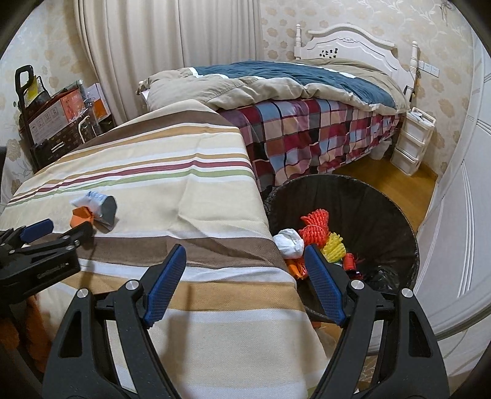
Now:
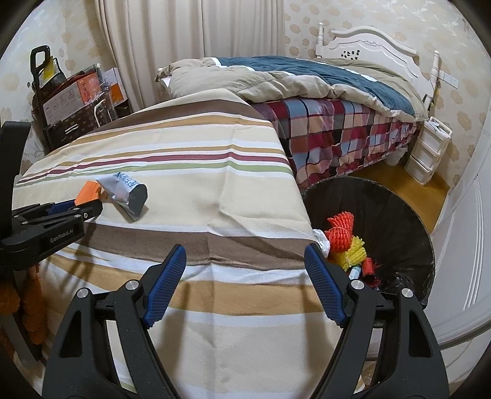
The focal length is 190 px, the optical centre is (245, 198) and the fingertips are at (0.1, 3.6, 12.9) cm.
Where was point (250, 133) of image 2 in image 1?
[215, 140]
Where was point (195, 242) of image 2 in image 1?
[156, 245]
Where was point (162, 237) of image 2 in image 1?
[130, 243]
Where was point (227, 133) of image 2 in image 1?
[194, 143]
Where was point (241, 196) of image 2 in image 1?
[200, 201]
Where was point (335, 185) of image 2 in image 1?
[306, 183]
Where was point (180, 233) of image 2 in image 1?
[144, 238]
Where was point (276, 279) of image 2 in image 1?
[227, 276]
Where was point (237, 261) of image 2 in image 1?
[192, 261]
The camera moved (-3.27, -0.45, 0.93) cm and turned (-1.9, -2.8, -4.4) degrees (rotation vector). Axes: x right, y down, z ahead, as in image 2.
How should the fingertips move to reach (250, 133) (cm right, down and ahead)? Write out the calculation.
In image 1: (215, 140)
Lens distortion: too large to triangulate
Depth by eye ≈ 28.0 cm
Right of the camera ≈ 0.7 cm
Down from the camera ≈ -10.0 cm
From the fingertips = (right, down, depth) − fingertips = (0.7, -10.0, 28.0) − (0.1, 3.6, 12.9) = (0.6, -13.6, 15.1) cm
Between the fingers? no
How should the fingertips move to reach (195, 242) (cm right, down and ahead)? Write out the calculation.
In image 1: (156, 245)
Lens distortion: too large to triangulate
Depth by eye ≈ 14.6 cm
Right of the camera ≈ -4.0 cm
Down from the camera ≈ 3.6 cm
From the fingertips = (right, down, depth) − fingertips = (-4.0, 3.6, 14.6) − (0.1, 3.6, 12.9) = (-4.1, 0.0, 1.7) cm
Between the fingers? no
